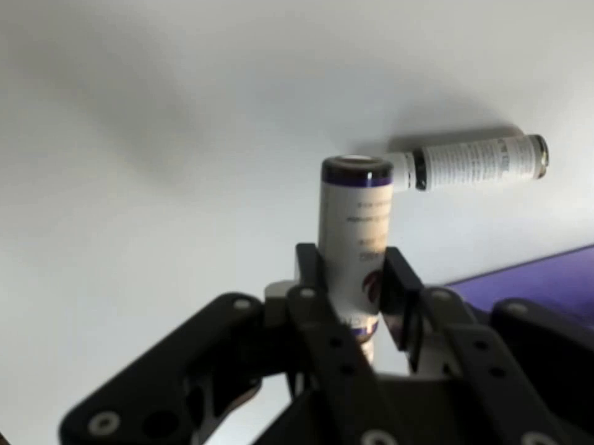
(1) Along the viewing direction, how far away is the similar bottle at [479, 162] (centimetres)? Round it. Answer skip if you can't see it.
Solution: around 24 cm
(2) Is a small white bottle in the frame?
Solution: yes
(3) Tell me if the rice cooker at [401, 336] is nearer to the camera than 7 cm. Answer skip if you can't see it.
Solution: skip
